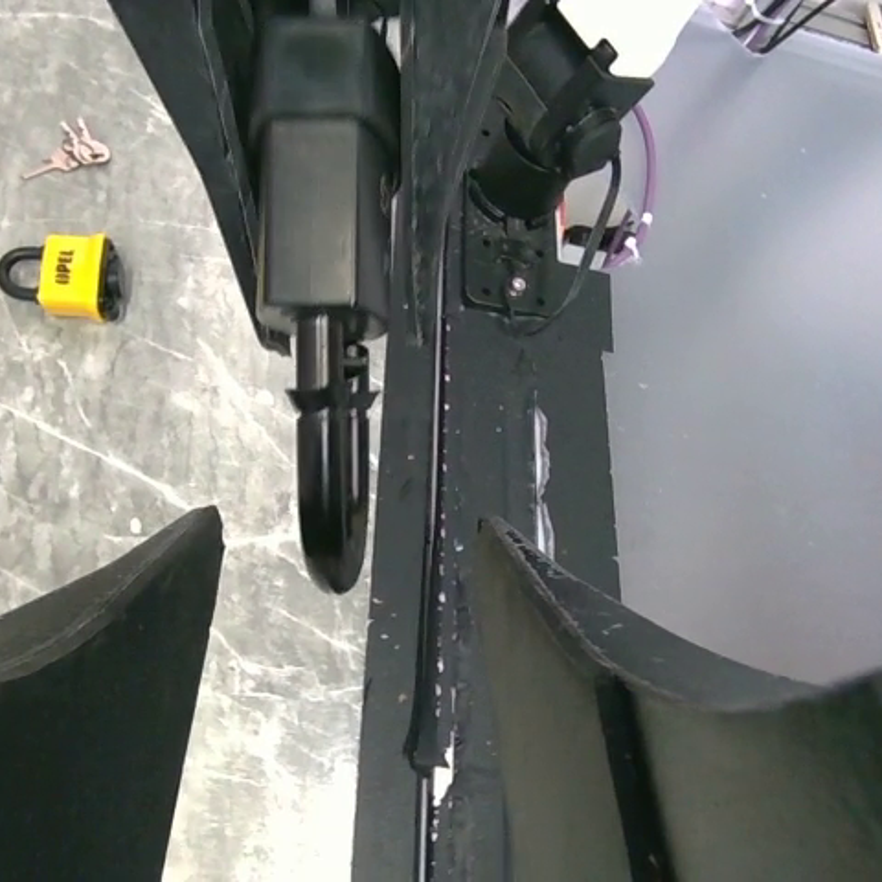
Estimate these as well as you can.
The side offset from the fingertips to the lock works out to 16.4 cm to the left.
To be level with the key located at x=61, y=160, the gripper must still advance 35.1 cm.
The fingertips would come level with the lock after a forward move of 25.0 cm.
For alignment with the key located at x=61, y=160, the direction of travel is left.
